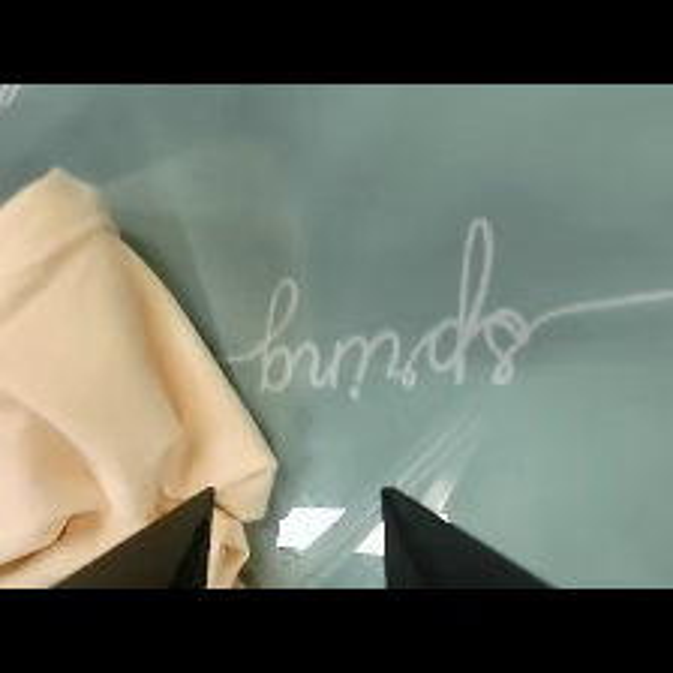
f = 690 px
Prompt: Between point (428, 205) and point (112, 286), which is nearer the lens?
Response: Point (428, 205)

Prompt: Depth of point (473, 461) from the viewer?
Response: 210 mm

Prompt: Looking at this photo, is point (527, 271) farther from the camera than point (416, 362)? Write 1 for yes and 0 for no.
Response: 0

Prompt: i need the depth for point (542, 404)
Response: 189 mm

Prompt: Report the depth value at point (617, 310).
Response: 168 mm

